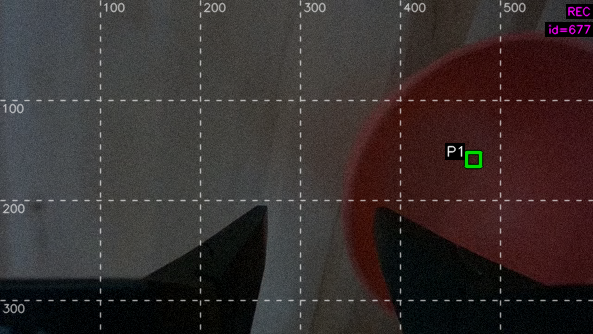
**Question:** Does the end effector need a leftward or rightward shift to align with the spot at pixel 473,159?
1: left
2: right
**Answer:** 2

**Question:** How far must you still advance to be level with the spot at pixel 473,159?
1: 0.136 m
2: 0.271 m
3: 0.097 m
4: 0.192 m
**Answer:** 3

